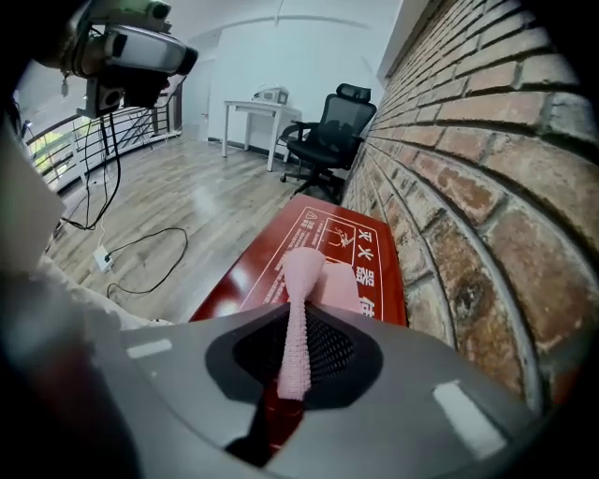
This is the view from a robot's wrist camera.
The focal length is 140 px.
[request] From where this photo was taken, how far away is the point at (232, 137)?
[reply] approximately 207.8 cm
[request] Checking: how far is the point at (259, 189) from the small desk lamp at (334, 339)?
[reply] no small desk lamp in view
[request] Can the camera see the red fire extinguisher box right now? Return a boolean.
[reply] true
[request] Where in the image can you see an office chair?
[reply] (330, 130)
